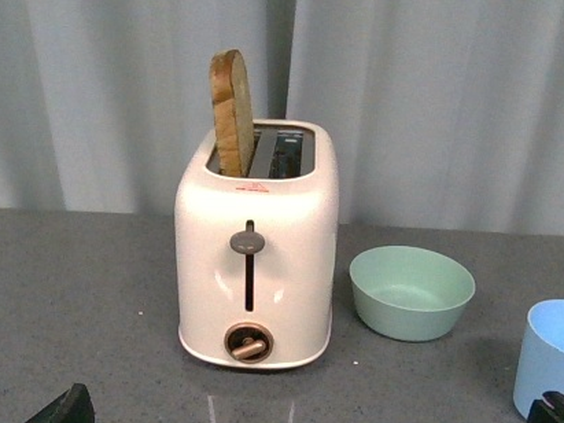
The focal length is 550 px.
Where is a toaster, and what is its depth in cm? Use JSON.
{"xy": [255, 235], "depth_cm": 37.3}
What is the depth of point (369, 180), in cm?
70.0
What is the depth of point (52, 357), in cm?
48.1
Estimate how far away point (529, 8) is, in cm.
57.7
